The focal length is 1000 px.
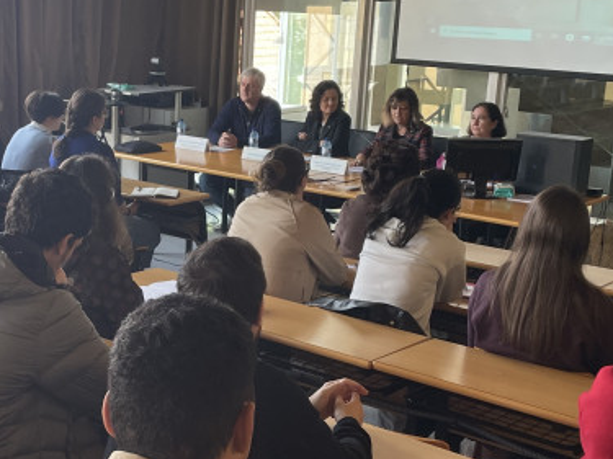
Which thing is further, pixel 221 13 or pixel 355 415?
pixel 221 13

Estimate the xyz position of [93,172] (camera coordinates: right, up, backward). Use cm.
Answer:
(-77, 21, -356)

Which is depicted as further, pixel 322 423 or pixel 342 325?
pixel 342 325

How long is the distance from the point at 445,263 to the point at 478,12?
4286 mm

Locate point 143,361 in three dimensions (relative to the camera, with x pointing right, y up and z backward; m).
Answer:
(-0.19, -0.16, -1.18)

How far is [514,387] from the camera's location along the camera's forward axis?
299cm

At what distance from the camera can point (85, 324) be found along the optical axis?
2.41m

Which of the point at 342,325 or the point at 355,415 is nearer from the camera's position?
the point at 355,415

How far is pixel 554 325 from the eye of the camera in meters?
3.16

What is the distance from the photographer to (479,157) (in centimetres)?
597

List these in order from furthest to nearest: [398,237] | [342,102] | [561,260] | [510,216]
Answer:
[342,102]
[510,216]
[398,237]
[561,260]

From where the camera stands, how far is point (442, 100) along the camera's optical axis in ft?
26.4

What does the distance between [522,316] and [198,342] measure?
84.9 inches

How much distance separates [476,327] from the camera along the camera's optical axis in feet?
11.1

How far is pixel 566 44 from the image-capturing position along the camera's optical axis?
24.0 feet

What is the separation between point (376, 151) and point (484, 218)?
2.86 ft

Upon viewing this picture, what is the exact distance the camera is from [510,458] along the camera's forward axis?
3.14 meters

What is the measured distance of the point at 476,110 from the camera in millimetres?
6623

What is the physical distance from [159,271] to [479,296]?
53.0 inches

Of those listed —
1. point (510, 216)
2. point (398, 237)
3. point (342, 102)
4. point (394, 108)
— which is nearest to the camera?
point (398, 237)

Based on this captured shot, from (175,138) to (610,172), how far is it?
128 inches

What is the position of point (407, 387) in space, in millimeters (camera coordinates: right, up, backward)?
(317, -508, -3275)

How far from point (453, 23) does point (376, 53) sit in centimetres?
75
